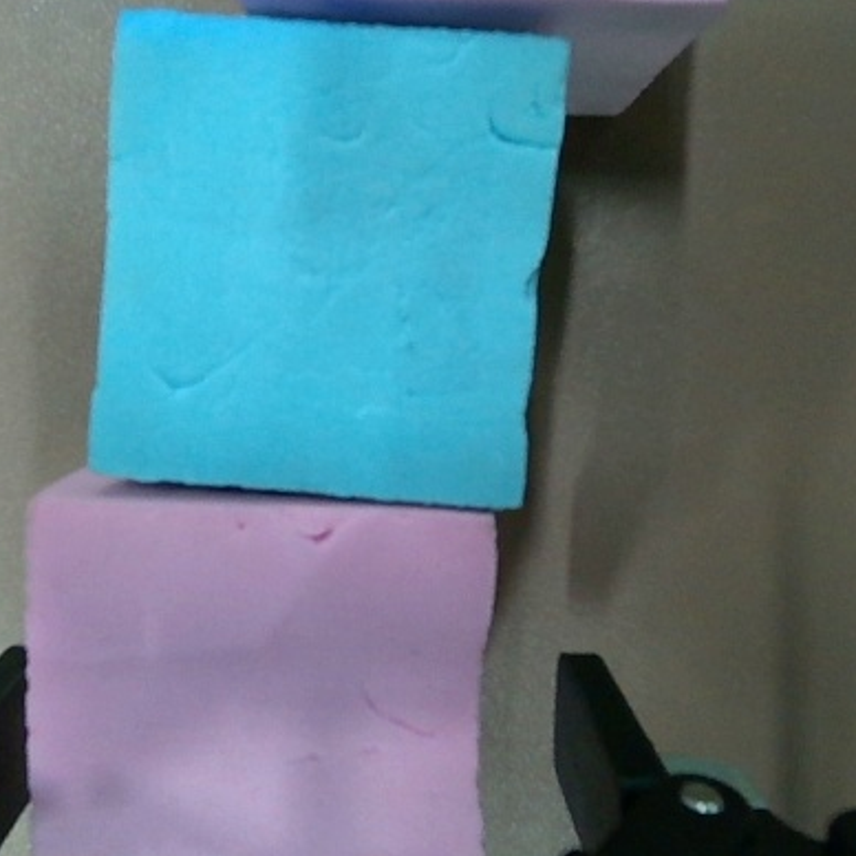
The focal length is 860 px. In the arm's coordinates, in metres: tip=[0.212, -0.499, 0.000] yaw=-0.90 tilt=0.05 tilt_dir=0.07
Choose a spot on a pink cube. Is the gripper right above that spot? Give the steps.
Pink cube: pixel (259, 696)
Where the gripper would land: (305, 697)
Error right in the picture ≈ -0.004 m
Error up in the picture ≈ 0.021 m
Picture right, in the arm's axes = (cos(yaw), sin(yaw)) = (cos(-0.90), sin(-0.90)) = (0.622, -0.783)
Picture up, in the arm's axes = (-sin(yaw), cos(yaw)) = (0.783, 0.622)
Move = error right · picture right + error up · picture up = -0.004 · (0.622, -0.783) + 0.021 · (0.783, 0.622) = (0.014, 0.016) m
Target = tip + move = (0.212, -0.499) + (0.014, 0.016) = (0.226, -0.483) m
Distance to move = √(0.014² + 0.016²) = 0.021 m
Lined up (within 0.02 m)? 0.021 ≥ 0.02, so no
